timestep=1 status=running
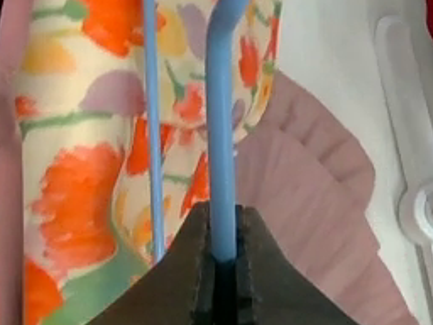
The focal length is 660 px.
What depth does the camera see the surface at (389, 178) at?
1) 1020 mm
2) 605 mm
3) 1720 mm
2) 605 mm
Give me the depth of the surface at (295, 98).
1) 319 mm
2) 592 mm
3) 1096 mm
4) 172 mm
2) 592 mm
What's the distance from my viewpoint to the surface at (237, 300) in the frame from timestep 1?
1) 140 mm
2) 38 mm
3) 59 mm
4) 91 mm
4) 91 mm
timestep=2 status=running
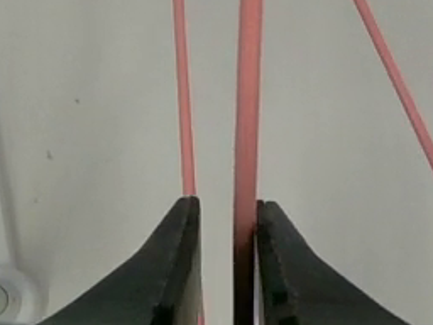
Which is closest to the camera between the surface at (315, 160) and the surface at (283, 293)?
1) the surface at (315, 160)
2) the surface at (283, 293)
2) the surface at (283, 293)
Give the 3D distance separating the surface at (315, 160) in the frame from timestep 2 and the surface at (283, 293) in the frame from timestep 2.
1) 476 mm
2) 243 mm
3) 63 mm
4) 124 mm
1) 476 mm
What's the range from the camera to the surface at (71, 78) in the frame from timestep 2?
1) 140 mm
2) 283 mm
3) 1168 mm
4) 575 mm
4) 575 mm
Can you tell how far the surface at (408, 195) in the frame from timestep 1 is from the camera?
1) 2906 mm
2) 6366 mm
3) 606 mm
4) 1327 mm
3) 606 mm
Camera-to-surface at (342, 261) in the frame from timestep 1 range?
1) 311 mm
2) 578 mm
2) 578 mm
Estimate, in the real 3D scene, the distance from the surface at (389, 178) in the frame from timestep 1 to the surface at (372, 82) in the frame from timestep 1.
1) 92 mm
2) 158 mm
1) 92 mm
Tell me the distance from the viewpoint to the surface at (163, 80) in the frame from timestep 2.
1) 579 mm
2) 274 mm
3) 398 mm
1) 579 mm
